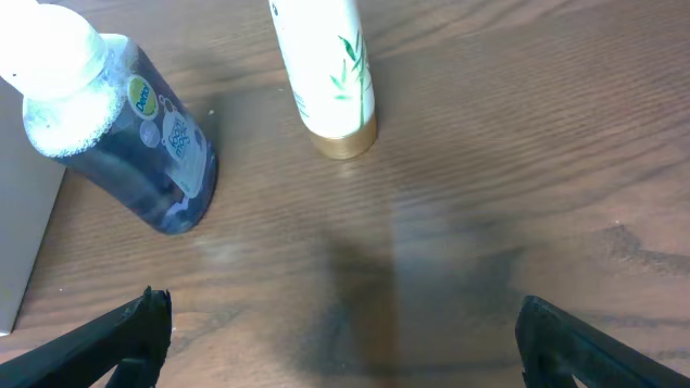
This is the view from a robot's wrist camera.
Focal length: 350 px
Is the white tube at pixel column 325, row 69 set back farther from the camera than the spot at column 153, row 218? no
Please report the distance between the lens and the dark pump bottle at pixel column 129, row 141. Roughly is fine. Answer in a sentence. That's 179 mm.
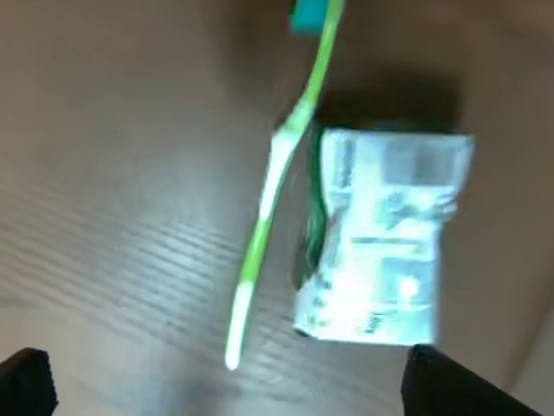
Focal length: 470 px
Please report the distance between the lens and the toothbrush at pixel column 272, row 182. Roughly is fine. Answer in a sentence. That's 199 mm.
